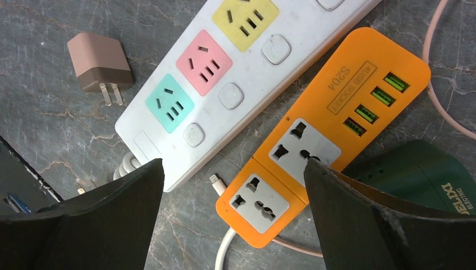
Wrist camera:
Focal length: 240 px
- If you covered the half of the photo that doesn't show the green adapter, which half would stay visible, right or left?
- right
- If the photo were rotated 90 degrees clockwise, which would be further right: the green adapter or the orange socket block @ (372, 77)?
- the orange socket block
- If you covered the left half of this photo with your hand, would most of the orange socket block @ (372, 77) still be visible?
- yes
